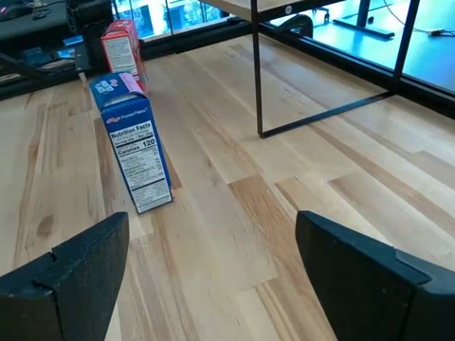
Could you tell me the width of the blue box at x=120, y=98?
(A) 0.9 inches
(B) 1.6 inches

(B) 1.6 inches

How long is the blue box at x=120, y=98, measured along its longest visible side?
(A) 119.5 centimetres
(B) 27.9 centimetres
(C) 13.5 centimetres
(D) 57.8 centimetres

(C) 13.5 centimetres

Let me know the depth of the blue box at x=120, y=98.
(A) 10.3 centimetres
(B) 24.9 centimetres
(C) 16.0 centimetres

(B) 24.9 centimetres

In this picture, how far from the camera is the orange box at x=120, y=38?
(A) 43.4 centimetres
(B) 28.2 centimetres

(A) 43.4 centimetres

